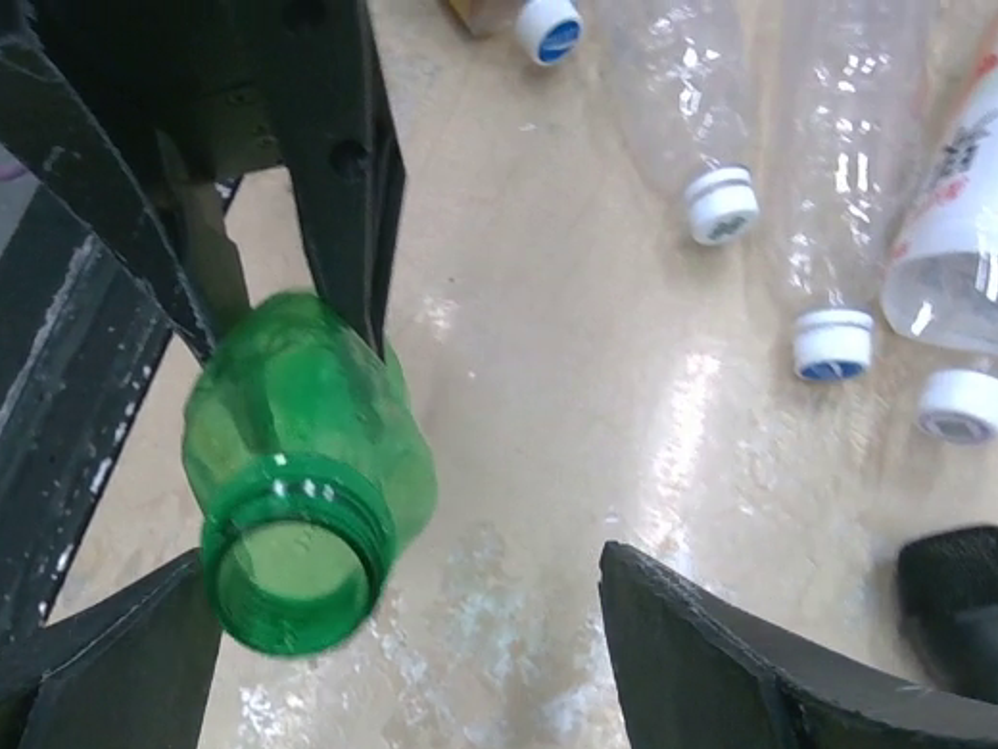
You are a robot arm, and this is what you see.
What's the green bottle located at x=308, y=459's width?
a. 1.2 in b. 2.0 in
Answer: b. 2.0 in
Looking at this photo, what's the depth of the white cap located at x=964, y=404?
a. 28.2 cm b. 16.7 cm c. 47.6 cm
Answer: a. 28.2 cm
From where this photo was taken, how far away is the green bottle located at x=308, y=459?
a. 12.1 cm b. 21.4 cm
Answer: a. 12.1 cm
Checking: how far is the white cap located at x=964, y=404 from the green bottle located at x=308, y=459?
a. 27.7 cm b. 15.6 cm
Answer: a. 27.7 cm
